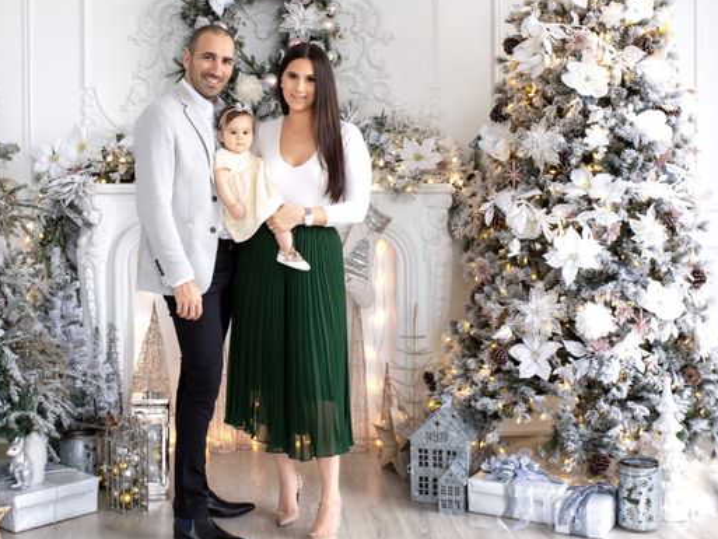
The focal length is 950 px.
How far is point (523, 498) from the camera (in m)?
3.547
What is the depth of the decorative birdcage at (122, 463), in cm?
372.3
